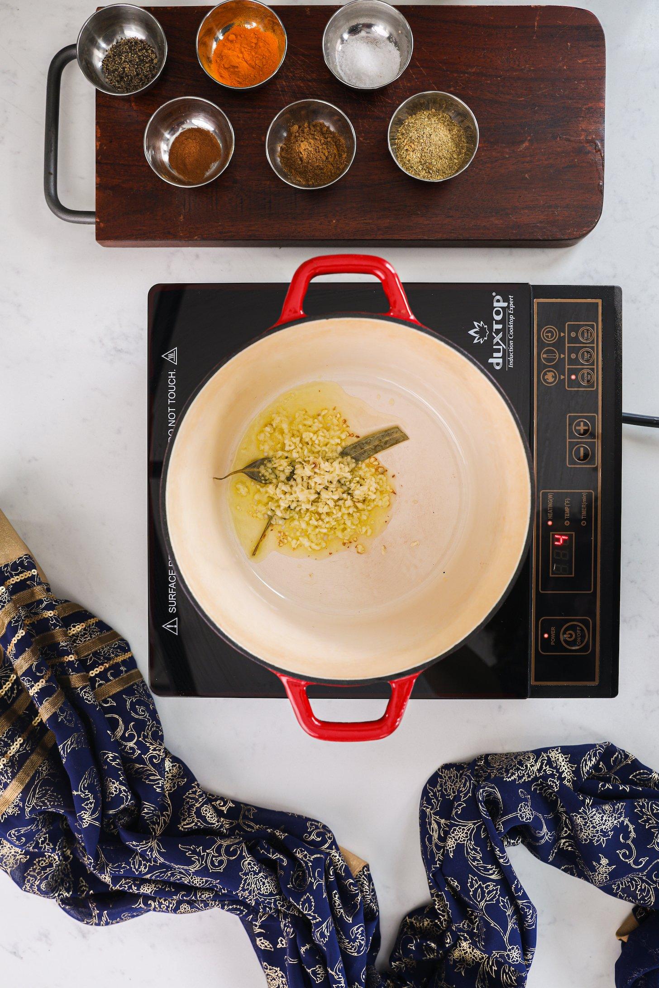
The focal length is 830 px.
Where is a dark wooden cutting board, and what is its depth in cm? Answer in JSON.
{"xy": [376, 200], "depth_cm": 57.9}
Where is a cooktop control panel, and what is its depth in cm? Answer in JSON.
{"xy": [566, 493], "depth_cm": 57.1}
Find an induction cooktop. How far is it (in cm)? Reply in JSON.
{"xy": [563, 448], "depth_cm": 57.0}
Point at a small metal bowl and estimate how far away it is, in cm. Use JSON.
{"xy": [441, 106], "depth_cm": 56.9}
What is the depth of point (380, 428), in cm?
59.3
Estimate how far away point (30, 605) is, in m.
0.606
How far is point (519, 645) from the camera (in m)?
0.580
